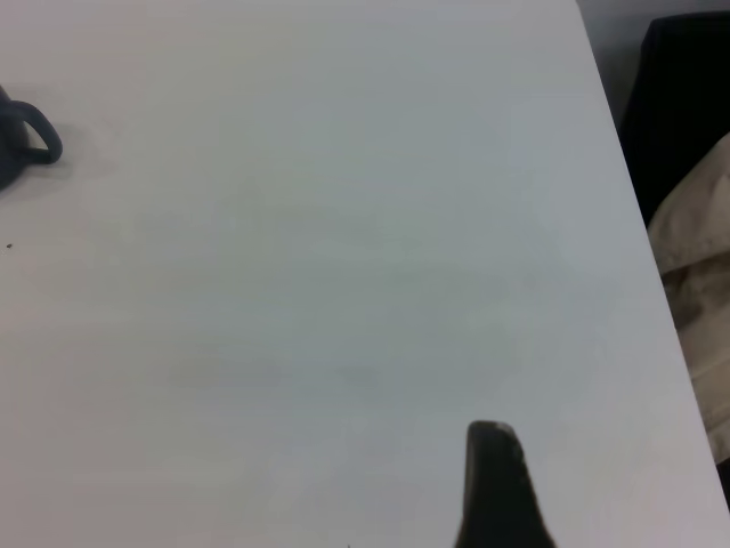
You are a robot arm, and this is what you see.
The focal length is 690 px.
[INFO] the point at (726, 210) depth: 0.693 m
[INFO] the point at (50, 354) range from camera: 0.492 m
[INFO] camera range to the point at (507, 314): 0.523 m
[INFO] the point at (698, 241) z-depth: 0.706 m
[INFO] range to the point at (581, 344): 0.514 m
